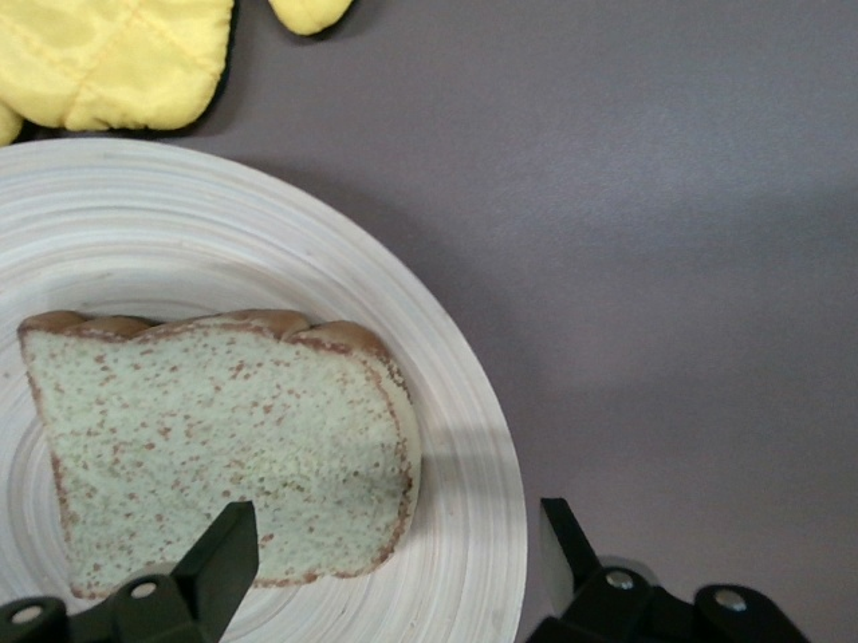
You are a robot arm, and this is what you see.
1. left shift needed to align gripper with the bread at 216,429? Answer yes or no.
Yes
2. Does pointing the jaws straight at the bread at 216,429 require an upward or a downward shift in the gripper camera image?
Camera frame says up.
3. How far must you still advance to be level with the bread at 216,429, in m?
Looks like 0.033 m.
